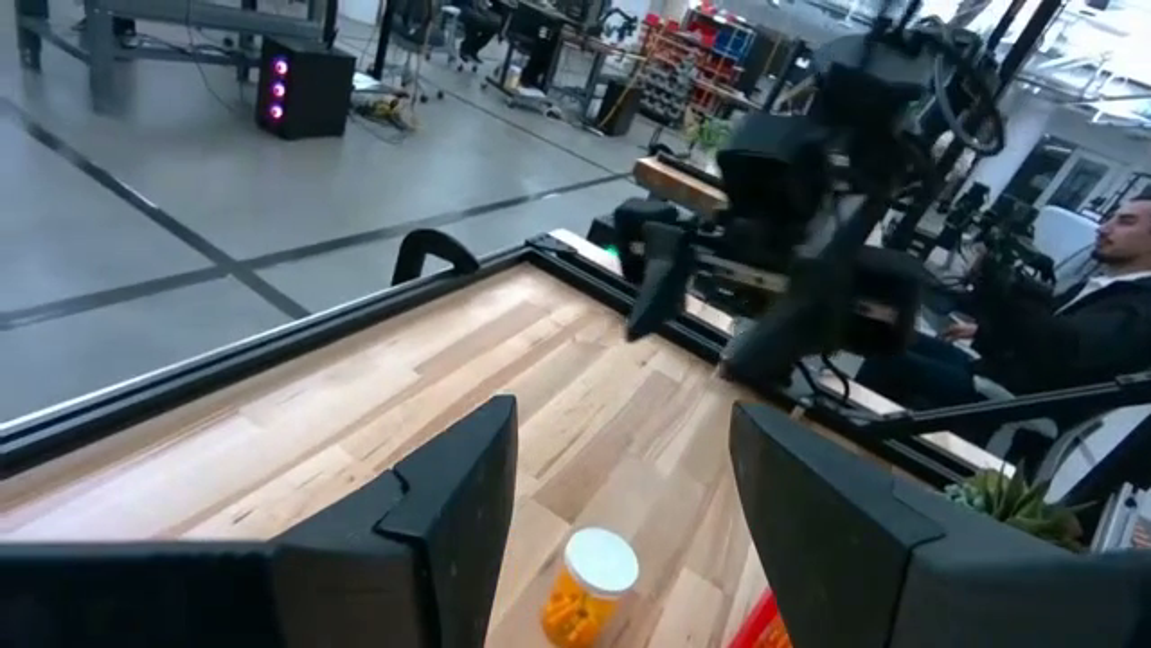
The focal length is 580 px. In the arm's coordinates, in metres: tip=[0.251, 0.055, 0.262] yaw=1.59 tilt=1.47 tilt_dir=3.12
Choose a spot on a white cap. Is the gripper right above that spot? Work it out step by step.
White cap: pixel (601, 560)
Where the gripper would land: below the picture
Offset right in the picture ≈ 0.074 m
Offset up in the picture ≈ 0.161 m
Picture right, in the arm's axes = (cos(yaw), sin(yaw)) = (cos(1.59), sin(1.59)) = (-0.019, 1.000)
Picture up, in the arm's axes = (-sin(yaw), cos(yaw)) = (-1.000, -0.019)
Move = offset right × picture right + offset up × picture up = 0.074 × (-0.019, 1.000) + 0.161 × (-1.000, -0.019) = (-0.162, 0.071) m
New position = tip + move = (0.251, 0.055) + (-0.162, 0.071) = (0.089, 0.126) m
Length of the move = √((-0.162)² + 0.071²) = 0.177 m
Lined up (within 0.02 m)? 0.177 ≥ 0.02, so no
